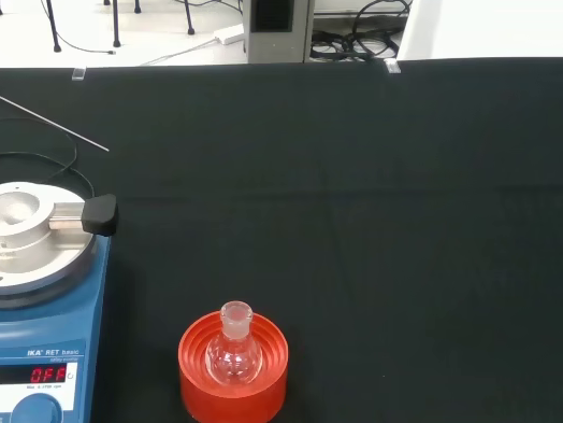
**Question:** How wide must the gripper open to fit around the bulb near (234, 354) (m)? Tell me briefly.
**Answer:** For the bulb near (234, 354), the width is 0.04 metres.

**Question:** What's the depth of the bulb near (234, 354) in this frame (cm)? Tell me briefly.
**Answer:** The bulb near (234, 354) has a depth from the camera of 55 centimetres.

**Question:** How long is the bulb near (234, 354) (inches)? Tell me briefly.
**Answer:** Measured end to end, the bulb near (234, 354) is approximately 3 inches.

